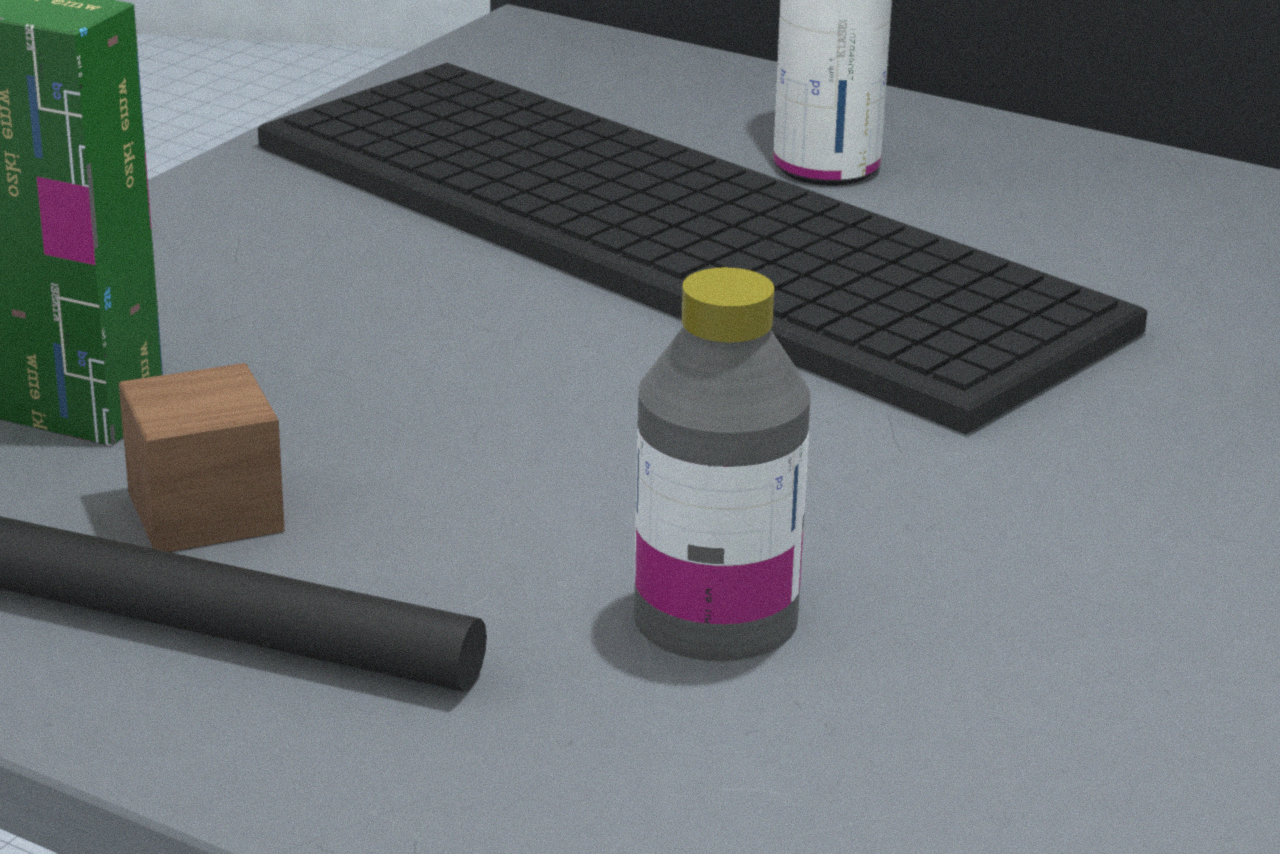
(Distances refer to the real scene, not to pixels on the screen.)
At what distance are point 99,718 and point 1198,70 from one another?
69.1 cm

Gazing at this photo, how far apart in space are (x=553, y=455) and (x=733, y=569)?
6.39 inches

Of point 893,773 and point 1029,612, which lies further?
point 1029,612

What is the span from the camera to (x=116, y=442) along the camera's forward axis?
100.1 cm

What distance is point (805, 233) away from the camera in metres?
1.151

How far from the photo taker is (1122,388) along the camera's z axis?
3.471 ft

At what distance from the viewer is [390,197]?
1215 mm

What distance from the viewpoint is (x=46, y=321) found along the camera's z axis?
98.2 centimetres

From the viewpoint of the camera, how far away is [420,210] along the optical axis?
1202mm

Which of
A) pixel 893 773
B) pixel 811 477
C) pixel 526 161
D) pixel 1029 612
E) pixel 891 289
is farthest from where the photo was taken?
pixel 526 161

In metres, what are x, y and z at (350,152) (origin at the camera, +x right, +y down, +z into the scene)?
(-0.140, -0.133, 1.235)

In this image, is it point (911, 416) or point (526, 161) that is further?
point (526, 161)

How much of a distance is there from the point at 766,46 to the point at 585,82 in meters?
0.107

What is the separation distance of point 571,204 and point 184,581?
36.7 centimetres

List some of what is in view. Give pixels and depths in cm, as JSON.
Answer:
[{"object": "block", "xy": [202, 457], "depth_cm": 91.5}, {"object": "bottle", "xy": [721, 477], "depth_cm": 83.7}]

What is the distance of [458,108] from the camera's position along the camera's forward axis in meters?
1.282

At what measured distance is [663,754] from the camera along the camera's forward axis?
0.822 meters

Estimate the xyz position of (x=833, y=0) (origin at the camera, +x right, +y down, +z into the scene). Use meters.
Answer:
(0.091, -0.200, 1.197)
